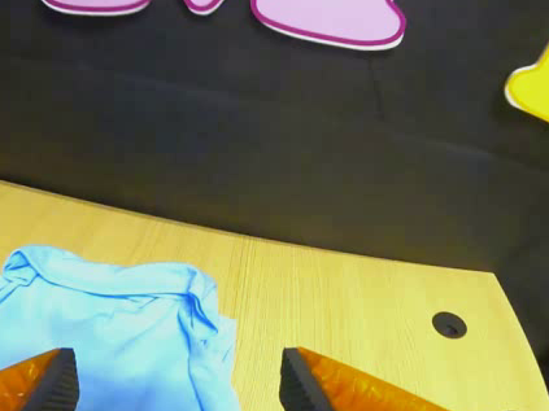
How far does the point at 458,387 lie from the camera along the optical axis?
0.884 feet

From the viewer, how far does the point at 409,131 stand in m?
0.306

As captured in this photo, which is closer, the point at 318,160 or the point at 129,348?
the point at 129,348

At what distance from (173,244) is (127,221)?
5.0 centimetres

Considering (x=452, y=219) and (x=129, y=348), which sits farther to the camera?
(x=452, y=219)

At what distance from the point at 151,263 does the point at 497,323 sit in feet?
1.065

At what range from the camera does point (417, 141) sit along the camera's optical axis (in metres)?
0.312

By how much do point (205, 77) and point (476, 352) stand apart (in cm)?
33.3

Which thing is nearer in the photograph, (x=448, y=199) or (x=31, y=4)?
(x=31, y=4)

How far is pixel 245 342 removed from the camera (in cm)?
27.7

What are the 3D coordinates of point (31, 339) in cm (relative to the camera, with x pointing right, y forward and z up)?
(-15.7, 23.2, -10.8)

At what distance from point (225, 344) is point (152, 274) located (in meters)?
0.088

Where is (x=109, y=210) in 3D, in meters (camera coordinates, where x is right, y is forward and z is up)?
(-0.149, 0.357, -0.007)

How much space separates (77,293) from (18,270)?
0.054 metres

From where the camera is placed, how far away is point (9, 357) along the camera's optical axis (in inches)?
8.26

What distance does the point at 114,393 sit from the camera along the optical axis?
21.8cm

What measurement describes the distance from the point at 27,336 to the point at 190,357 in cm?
11.2

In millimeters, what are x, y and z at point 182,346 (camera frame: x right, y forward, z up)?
(-59, 267, -112)

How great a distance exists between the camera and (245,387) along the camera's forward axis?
0.245 meters

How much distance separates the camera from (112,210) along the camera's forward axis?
0.358 meters

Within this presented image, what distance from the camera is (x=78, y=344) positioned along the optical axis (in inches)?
9.56
